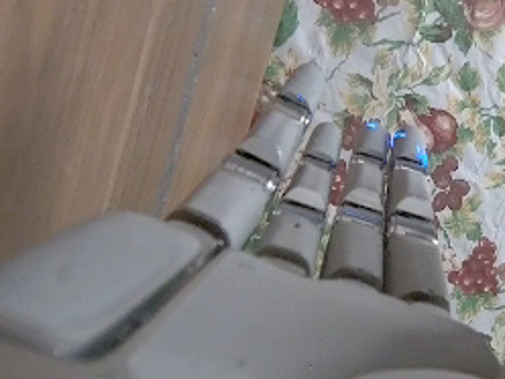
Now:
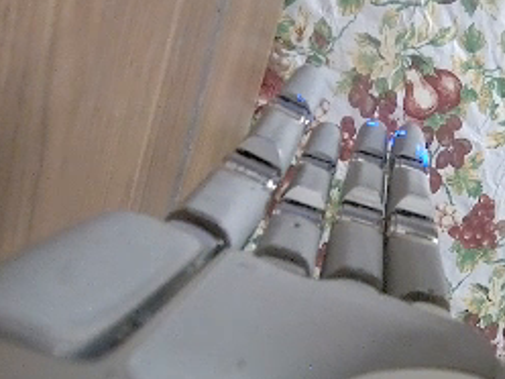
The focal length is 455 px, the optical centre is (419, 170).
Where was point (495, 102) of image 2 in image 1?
[493, 141]
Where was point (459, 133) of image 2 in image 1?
[456, 174]
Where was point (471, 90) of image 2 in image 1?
[467, 129]
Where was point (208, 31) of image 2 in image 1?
[184, 76]
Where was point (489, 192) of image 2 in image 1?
[489, 235]
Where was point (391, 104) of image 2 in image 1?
hidden
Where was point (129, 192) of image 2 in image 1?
hidden
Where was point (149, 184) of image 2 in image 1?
hidden
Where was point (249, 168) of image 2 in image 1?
on the gripper
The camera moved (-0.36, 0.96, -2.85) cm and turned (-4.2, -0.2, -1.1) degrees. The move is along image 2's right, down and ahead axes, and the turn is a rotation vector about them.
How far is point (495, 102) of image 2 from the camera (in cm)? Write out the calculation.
In image 1: (493, 141)
Lens distortion: small, but non-square pixels can throw off triangulation
Depth by eye ≈ 68.1 cm
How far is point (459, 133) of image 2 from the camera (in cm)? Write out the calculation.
In image 1: (456, 174)
Lens distortion: small
With the camera's turn undone = (456, 174) rotated by (4.2, 0.2, 1.1) degrees = (458, 141)
Disparity in y = 141 - 133 = 8 px, too small to triangulate
Depth by eye ≈ 69.0 cm
